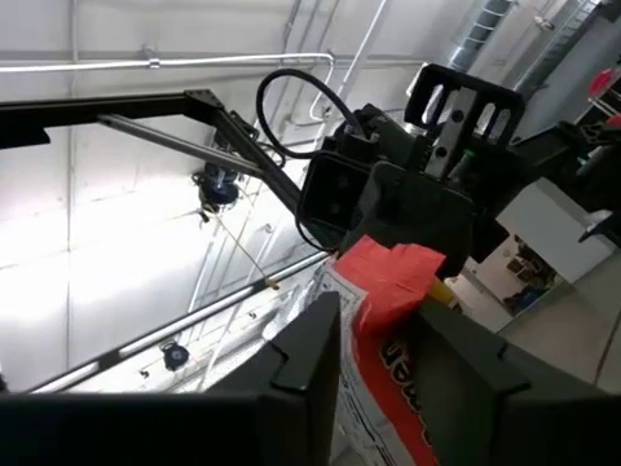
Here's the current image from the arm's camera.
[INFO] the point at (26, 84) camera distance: 1.93 m
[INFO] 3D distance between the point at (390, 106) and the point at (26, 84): 3.02 m
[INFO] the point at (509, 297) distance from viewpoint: 5.26 m
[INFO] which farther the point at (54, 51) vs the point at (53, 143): the point at (53, 143)
